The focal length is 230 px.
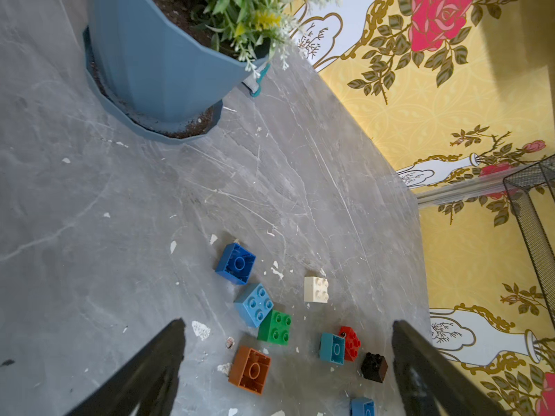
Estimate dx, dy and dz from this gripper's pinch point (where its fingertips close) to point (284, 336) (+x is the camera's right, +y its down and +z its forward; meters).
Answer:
(0.005, 0.090, 0.175)

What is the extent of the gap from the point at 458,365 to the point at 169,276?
79.1 centimetres

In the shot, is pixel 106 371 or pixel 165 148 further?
pixel 165 148

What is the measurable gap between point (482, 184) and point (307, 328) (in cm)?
78.8

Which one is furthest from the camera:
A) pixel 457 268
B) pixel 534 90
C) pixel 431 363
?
pixel 457 268

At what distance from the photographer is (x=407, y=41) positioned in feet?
1.539

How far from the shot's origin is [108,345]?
0.606 feet

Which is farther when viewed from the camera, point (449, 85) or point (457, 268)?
point (457, 268)

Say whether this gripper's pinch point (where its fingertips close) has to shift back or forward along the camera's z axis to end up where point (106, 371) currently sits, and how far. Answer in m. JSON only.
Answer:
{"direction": "forward", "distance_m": 0.085}

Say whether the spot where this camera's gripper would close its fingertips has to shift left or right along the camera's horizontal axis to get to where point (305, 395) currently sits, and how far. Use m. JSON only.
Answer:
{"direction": "right", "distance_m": 0.033}

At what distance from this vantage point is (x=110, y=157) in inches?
8.32

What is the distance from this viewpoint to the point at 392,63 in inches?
20.16

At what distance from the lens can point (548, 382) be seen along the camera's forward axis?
20.14 inches

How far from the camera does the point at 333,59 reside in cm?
52.8

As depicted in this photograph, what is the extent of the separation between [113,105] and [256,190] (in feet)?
0.568

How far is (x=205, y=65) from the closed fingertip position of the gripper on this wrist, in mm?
166

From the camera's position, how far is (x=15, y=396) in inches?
5.97

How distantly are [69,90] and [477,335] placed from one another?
0.936m

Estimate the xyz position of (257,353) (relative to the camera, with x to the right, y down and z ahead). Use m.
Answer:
(-0.021, 0.141, 0.245)

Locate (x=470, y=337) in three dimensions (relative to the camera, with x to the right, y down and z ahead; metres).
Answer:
(0.532, 0.334, 0.631)

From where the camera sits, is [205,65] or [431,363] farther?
[205,65]

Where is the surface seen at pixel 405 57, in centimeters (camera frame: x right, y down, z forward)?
(28.3, -31.2, 49.6)

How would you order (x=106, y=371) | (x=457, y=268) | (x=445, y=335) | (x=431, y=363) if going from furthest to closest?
(x=457, y=268) → (x=445, y=335) → (x=106, y=371) → (x=431, y=363)

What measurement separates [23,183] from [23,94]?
66mm

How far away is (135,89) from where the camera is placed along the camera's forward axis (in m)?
0.194

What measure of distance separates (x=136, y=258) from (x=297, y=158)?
0.900ft

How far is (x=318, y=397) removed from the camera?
315 mm
